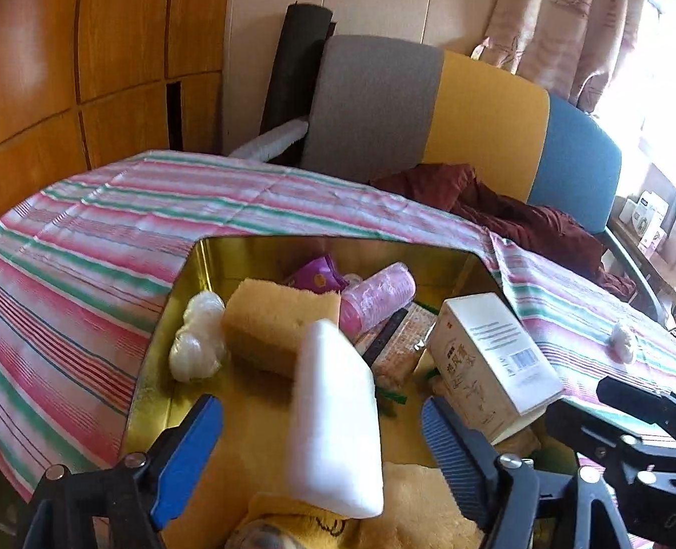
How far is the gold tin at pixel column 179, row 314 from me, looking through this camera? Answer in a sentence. That's 209 mm.
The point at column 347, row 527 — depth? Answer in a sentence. I'd estimate 114 mm.
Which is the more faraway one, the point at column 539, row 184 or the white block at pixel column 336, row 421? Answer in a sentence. That would be the point at column 539, row 184.
